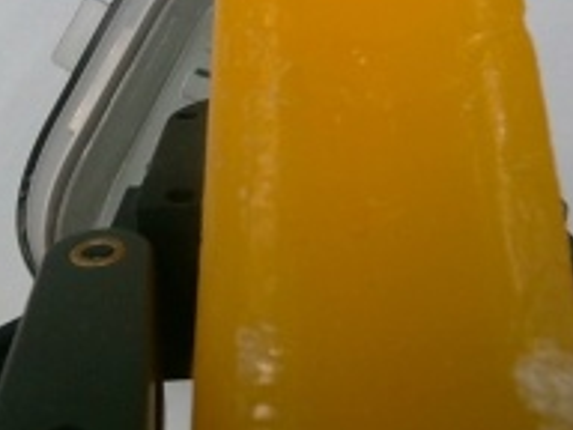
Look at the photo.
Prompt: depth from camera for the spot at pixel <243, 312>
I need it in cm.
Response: Depth: 6.8cm.

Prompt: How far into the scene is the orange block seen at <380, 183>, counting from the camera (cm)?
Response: It's about 7.3cm away.

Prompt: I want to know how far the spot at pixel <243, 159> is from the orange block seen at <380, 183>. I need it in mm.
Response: Looks like 16mm.

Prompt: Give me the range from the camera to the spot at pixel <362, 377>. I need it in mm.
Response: I'd estimate 66mm.

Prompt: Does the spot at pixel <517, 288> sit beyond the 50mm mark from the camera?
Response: Yes.

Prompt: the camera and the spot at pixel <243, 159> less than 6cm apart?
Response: No.

